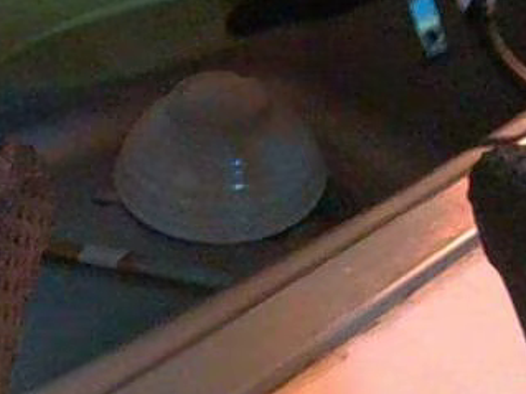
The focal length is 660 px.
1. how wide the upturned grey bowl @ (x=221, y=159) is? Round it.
I'd put it at 13 centimeters.
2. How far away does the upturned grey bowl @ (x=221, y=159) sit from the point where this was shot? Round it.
Roughly 46 centimeters.
